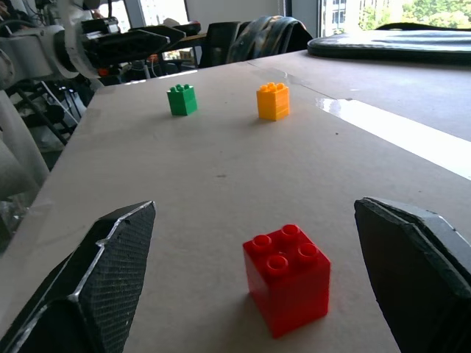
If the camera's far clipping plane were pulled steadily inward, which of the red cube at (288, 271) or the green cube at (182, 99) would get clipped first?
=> The green cube.
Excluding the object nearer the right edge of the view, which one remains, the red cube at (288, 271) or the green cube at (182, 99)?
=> The green cube.
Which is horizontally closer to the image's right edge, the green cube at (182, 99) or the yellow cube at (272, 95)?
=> The yellow cube.
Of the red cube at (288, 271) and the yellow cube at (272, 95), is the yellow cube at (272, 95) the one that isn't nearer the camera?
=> Yes.
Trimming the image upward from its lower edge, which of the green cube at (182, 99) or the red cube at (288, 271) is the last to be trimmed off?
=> The green cube.
